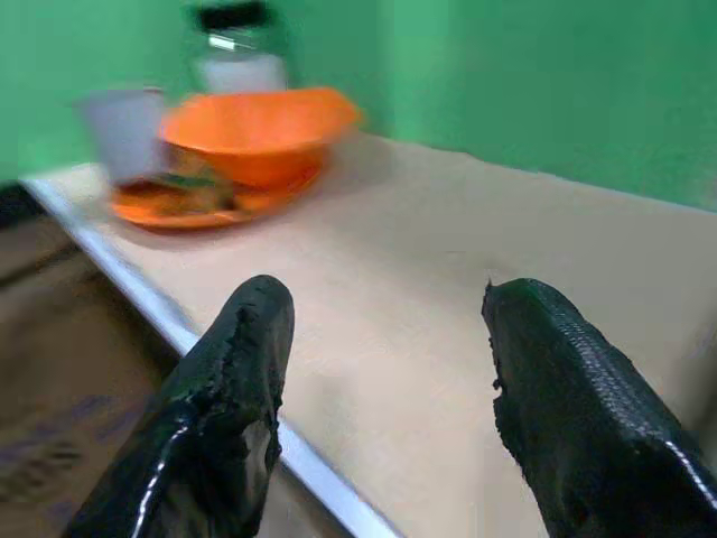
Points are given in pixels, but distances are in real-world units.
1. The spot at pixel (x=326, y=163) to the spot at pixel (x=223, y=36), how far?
22.6 cm.
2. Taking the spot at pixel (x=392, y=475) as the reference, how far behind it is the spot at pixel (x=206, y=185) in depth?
27.5 cm.
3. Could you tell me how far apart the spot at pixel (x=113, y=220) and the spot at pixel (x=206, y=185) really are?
9.4 cm.
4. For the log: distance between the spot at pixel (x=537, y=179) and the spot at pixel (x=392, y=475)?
30.5 cm.
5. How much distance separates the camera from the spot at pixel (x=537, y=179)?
39.7 cm.
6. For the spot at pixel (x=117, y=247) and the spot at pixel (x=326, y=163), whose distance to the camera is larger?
The spot at pixel (x=326, y=163).
